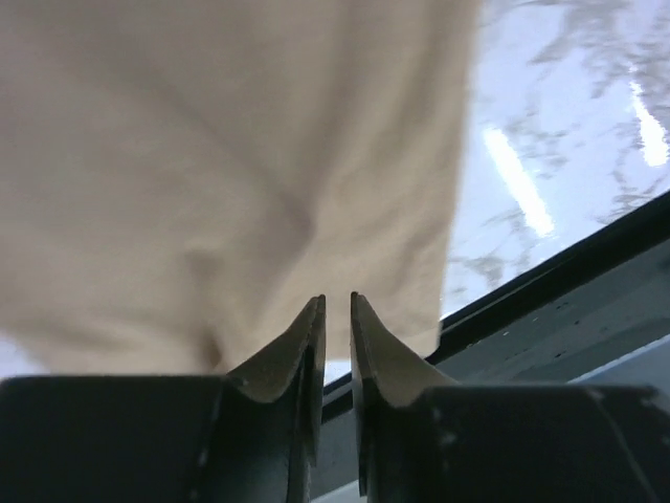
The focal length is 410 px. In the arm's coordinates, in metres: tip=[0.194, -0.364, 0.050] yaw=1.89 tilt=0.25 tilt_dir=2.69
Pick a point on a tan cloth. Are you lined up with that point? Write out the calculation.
Tan cloth: at (220, 161)
Going straight down, the gripper lands at: (319, 233)
Error right in the image ≈ -0.036 m
Error up in the image ≈ 0.039 m
Image right, in the arm's axes = (cos(yaw), sin(yaw)) = (cos(1.89), sin(1.89)) = (-0.314, 0.949)
Image up, in the arm's axes = (-sin(yaw), cos(yaw)) = (-0.949, -0.314)
Move = error right · image right + error up · image up = -0.036 · (-0.314, 0.949) + 0.039 · (-0.949, -0.314) = (-0.026, -0.046) m
Goal = tip + move = (0.194, -0.364) + (-0.026, -0.046) = (0.168, -0.410) m
Length of the move = √((-0.026)² + (-0.046)²) = 0.053 m
Lined up (within 0.02 m)? 0.053 ≥ 0.02, so no
